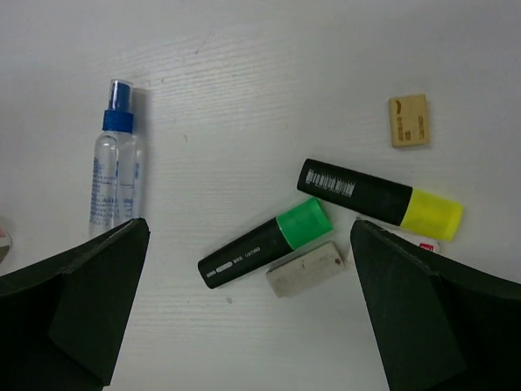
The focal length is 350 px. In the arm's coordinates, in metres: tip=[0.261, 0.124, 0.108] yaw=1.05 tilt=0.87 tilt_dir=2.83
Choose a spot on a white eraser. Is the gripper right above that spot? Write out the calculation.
White eraser: pixel (306, 268)
Spot straight below the gripper: (286, 205)
Gap right in the image ≈ 0.015 m
Gap up in the image ≈ -0.043 m
Image right, in the arm's axes = (cos(yaw), sin(yaw)) = (cos(1.05), sin(1.05)) = (0.498, 0.867)
Image up, in the arm's axes = (-sin(yaw), cos(yaw)) = (-0.867, 0.498)
Move = gap right × image right + gap up × image up = 0.015 × (0.498, 0.867) + (-0.043) × (-0.867, 0.498) = (0.045, -0.008) m
New position = tip + move = (0.261, 0.124) + (0.045, -0.008) = (0.306, 0.116) m
Distance to move = √(0.045² + (-0.008)²) = 0.046 m
Lined up (within 0.02 m)? 0.046 ≥ 0.02, so no
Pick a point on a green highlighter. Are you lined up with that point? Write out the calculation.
Green highlighter: pixel (264, 243)
Spot straight below the gripper: (286, 205)
Gap right in the image ≈ -0.014 m
Gap up in the image ≈ -0.025 m
Image right, in the arm's axes = (cos(yaw), sin(yaw)) = (cos(1.05), sin(1.05)) = (0.498, 0.867)
Image up, in the arm's axes = (-sin(yaw), cos(yaw)) = (-0.867, 0.498)
Move = gap right × image right + gap up × image up = -0.014 × (0.498, 0.867) + (-0.025) × (-0.867, 0.498) = (0.015, -0.025) m
New position = tip + move = (0.261, 0.124) + (0.015, -0.025) = (0.276, 0.099) m
Distance to move = √(0.015² + (-0.025)²) = 0.029 m
Lined up (within 0.02 m)? 0.029 ≥ 0.02, so no
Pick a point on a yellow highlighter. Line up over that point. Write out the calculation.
Yellow highlighter: pixel (378, 196)
Spot straight below the gripper: (286, 205)
Gap right in the image ≈ 0.063 m
Gap up in the image ≈ 0.007 m
Image right, in the arm's axes = (cos(yaw), sin(yaw)) = (cos(1.05), sin(1.05)) = (0.498, 0.867)
Image up, in the arm's axes = (-sin(yaw), cos(yaw)) = (-0.867, 0.498)
Move = gap right × image right + gap up × image up = 0.063 × (0.498, 0.867) + 0.007 × (-0.867, 0.498) = (0.025, 0.058) m
New position = tip + move = (0.261, 0.124) + (0.025, 0.058) = (0.286, 0.182) m
Distance to move = √(0.025² + 0.058²) = 0.063 m
Lined up before the move (within 0.02 m)? 0.063 ≥ 0.02, so no
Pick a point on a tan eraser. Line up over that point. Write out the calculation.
Tan eraser: pixel (408, 120)
Spot straight below the gripper: (286, 205)
Gap right in the image ≈ 0.082 m
Gap up in the image ≈ 0.056 m
Image right, in the arm's axes = (cos(yaw), sin(yaw)) = (cos(1.05), sin(1.05)) = (0.498, 0.867)
Image up, in the arm's axes = (-sin(yaw), cos(yaw)) = (-0.867, 0.498)
Move = gap right × image right + gap up × image up = 0.082 × (0.498, 0.867) + 0.056 × (-0.867, 0.498) = (-0.008, 0.099) m
New position = tip + move = (0.261, 0.124) + (-0.008, 0.099) = (0.253, 0.223) m
Distance to move = √((-0.008)² + 0.099²) = 0.099 m
Lined up before the move (within 0.02 m)? 0.099 ≥ 0.02, so no
